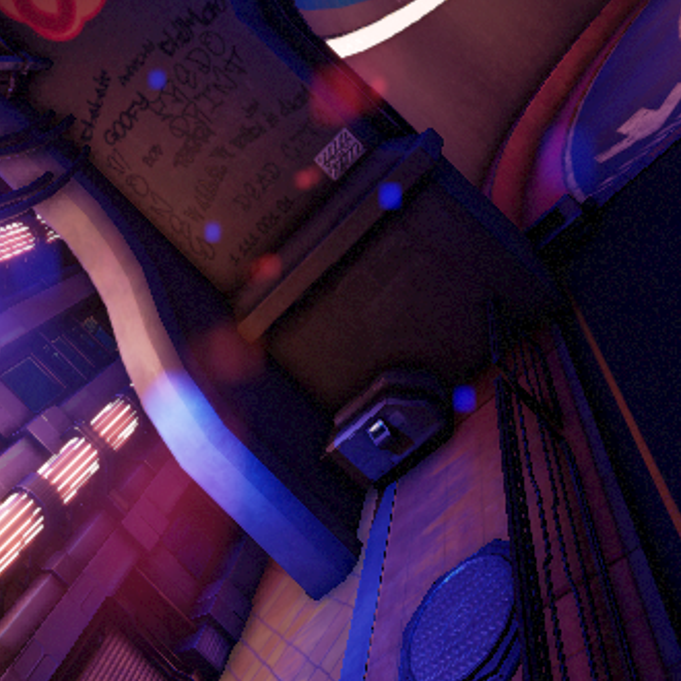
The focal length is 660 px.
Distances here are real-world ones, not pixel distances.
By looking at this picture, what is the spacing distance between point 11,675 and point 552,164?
67.2ft

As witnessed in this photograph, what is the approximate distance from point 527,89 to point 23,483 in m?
28.6

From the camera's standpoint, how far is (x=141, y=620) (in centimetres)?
1233

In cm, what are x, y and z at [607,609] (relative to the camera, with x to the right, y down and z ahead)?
(228, 224, 650)

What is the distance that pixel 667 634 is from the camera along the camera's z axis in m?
5.98

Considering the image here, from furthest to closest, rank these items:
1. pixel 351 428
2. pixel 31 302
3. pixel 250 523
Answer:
pixel 31 302
pixel 351 428
pixel 250 523

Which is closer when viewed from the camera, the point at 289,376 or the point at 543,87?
the point at 289,376

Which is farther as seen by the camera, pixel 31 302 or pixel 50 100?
pixel 31 302

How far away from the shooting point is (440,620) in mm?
8342

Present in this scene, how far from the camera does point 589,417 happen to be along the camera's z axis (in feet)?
29.9

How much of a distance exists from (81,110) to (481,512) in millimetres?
10939

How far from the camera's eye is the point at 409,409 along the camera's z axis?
1199 centimetres

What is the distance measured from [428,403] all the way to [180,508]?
20.5 feet

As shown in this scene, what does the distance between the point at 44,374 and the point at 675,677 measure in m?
12.6

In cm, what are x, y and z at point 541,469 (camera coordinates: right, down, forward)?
(253, 154, 915)

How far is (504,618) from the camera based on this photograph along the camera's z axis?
748 cm

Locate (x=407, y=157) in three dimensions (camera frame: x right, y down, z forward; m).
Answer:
(1.21, -3.38, 11.79)

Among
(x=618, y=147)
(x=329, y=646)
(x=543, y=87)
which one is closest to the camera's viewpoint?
(x=329, y=646)

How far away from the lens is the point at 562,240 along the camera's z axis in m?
15.1

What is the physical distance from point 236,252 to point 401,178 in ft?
13.1

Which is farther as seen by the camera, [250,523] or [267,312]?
[267,312]

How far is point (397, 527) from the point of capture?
37.0ft

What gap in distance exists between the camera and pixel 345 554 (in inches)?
451
